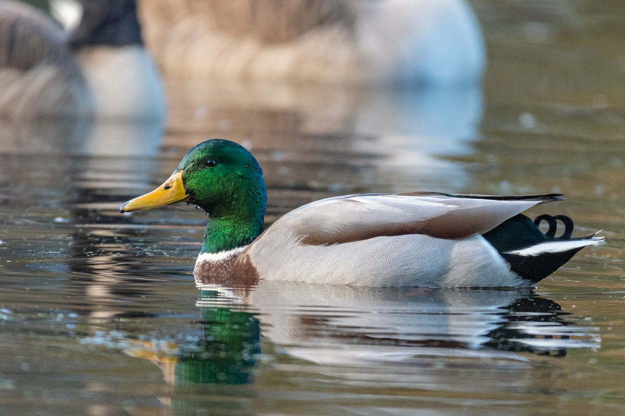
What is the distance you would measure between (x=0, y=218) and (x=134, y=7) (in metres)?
4.77

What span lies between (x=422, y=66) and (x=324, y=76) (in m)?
1.47

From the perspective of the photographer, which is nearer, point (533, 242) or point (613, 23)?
point (533, 242)

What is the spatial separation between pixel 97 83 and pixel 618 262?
23.0 feet

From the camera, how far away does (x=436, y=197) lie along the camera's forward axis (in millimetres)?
6164

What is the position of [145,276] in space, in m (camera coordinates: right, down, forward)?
(-0.90, 0.37, 6.20)

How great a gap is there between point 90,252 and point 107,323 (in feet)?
5.21

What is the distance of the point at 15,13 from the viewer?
11.9m

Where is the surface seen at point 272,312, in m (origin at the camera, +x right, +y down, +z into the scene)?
(-0.19, 0.50, 5.54)

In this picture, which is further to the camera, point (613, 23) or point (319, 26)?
point (613, 23)

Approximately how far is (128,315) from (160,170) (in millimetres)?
4750

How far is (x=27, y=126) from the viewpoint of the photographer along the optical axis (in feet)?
39.9

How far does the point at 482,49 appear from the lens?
56.5 feet

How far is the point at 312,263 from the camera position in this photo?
19.9 ft

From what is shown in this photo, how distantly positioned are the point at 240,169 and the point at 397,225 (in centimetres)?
102

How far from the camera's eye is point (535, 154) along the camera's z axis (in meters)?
11.8

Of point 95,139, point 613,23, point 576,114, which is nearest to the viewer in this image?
point 95,139

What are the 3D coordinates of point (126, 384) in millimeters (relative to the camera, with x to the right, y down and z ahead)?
(-713, 677, 4391)

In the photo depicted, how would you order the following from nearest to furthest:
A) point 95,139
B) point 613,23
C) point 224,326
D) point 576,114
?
point 224,326 < point 95,139 < point 576,114 < point 613,23

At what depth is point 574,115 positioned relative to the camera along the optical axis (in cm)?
1474

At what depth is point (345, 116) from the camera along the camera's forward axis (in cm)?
1412

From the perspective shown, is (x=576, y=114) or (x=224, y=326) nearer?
(x=224, y=326)

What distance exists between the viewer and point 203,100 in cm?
1522
